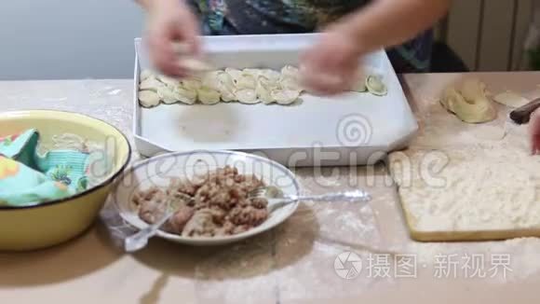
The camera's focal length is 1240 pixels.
the row of dumplings long side (m):
0.36
the minced meat filling at pixel <206, 204> / the row of dumplings at pixel <234, 88> distance (m):
0.38
the white bowl with minced meat at pixel <203, 196> end-to-end length (m):
0.23
bigger of the white baking tray and the minced meat filling:
white baking tray
the minced meat filling compared to the row of dumplings, nearer:
minced meat filling
